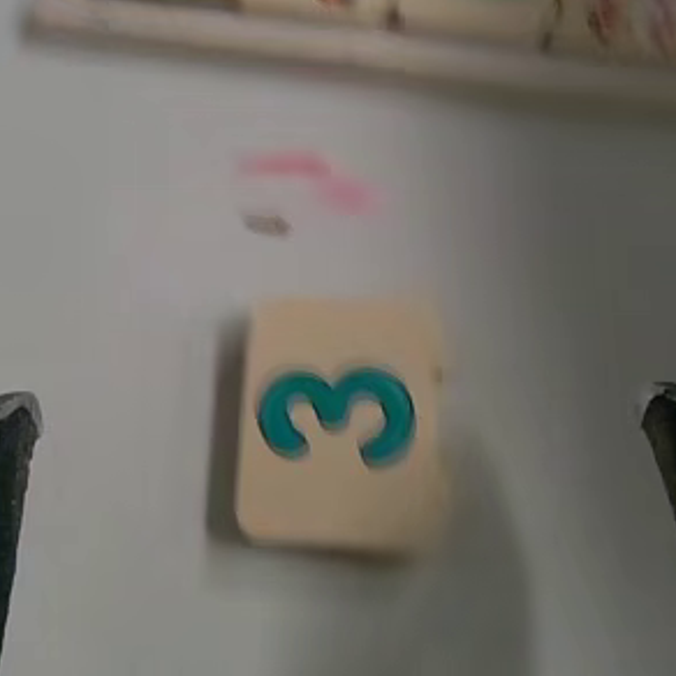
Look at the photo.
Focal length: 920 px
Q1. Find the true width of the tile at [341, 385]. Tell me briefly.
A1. Roughly 2.7 centimeters.

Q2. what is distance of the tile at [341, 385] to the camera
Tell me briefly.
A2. 12.8 centimeters.

